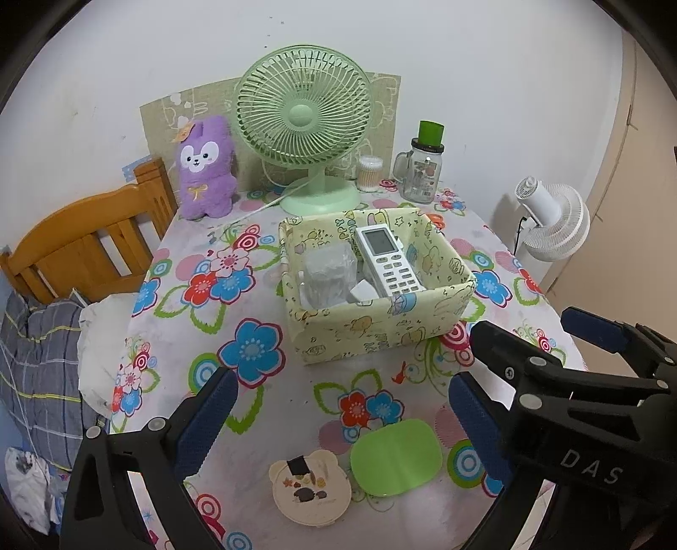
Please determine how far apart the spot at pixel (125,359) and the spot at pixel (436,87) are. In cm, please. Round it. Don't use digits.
Eighty-three centimetres.
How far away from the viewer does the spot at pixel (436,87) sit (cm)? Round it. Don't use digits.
Forty-five centimetres.
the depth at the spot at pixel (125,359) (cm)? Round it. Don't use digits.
Twenty-seven centimetres.
